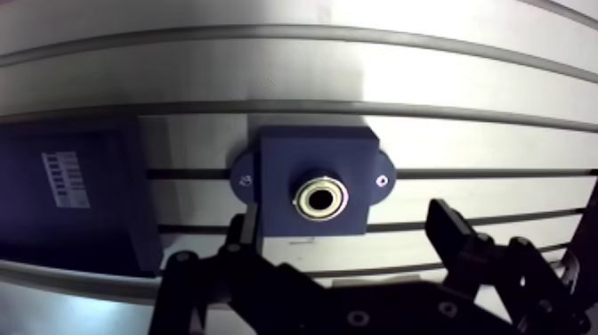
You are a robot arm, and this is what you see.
From the camera, how far is the blue housing at (x=278, y=166) in inches? Answer in JSON.
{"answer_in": 8.5}

Before I do anything, I need to know how wide the blue housing at (x=278, y=166) is. I need it in inches. Answer in JSON.
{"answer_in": 3.1}

Please, the length of the blue housing at (x=278, y=166) in inches? Answer in JSON.
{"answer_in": 4.7}

